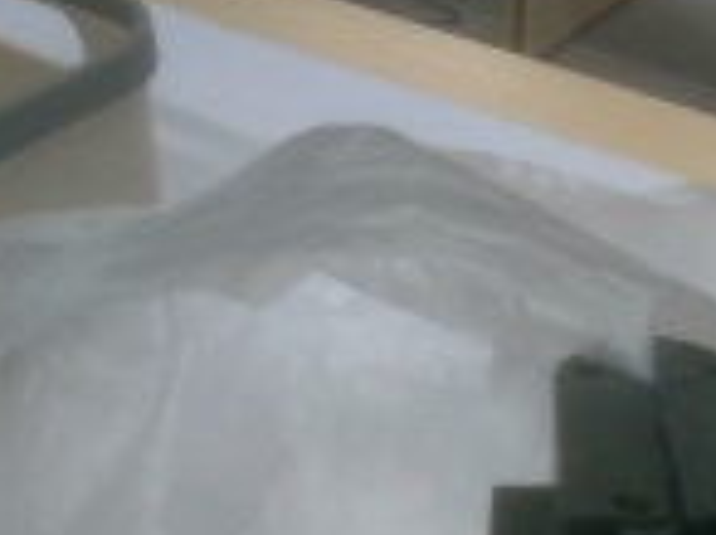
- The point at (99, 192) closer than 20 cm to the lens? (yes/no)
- No.
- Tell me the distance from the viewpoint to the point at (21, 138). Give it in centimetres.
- Approx. 33.7 cm.
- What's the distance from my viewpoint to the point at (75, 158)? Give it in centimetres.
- Approx. 35.9 cm.
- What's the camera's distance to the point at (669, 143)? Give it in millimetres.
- Approx. 507 mm.
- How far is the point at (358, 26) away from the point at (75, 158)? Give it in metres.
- Approx. 0.288 m.
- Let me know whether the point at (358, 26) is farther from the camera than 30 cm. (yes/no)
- Yes.
